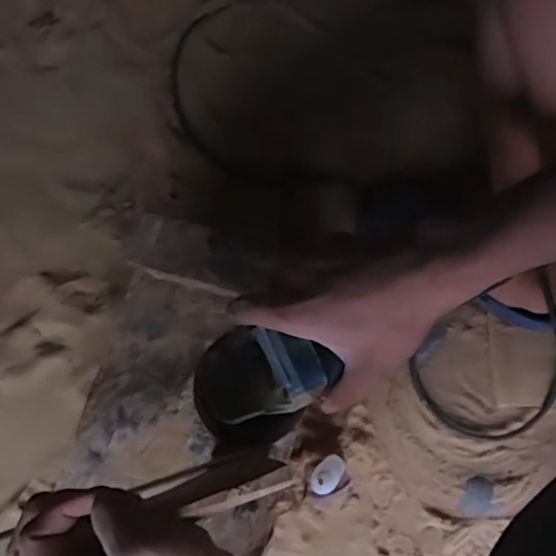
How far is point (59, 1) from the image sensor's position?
0.842 m

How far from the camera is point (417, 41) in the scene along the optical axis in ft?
2.515

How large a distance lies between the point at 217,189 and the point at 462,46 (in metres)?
0.402

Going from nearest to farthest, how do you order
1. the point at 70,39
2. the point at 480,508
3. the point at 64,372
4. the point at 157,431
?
the point at 157,431
the point at 480,508
the point at 64,372
the point at 70,39

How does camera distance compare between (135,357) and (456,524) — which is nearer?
(135,357)

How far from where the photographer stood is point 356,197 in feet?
2.492

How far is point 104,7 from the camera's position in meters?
0.840

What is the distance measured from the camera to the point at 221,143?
32.03 inches

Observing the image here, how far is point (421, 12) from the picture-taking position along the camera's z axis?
778mm

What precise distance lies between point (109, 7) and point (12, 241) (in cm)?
37.6

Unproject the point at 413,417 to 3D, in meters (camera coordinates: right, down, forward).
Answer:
(0.166, 0.167, 0.698)

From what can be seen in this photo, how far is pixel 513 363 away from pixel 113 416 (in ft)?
1.515

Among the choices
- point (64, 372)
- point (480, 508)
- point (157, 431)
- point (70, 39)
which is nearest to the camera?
point (157, 431)

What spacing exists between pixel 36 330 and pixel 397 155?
53.1 centimetres

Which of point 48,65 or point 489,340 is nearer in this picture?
point 489,340

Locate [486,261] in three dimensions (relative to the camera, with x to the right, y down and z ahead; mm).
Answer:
(127, -10, 336)

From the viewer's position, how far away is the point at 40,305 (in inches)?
30.82

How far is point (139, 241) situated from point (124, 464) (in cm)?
22.1

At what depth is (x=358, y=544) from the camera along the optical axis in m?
0.678

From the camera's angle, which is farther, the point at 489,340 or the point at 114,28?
the point at 114,28

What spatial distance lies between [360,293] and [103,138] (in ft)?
1.949

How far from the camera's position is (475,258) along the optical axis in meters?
0.336

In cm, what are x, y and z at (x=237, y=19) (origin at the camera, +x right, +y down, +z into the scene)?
(-5.8, -38.1, 80.7)
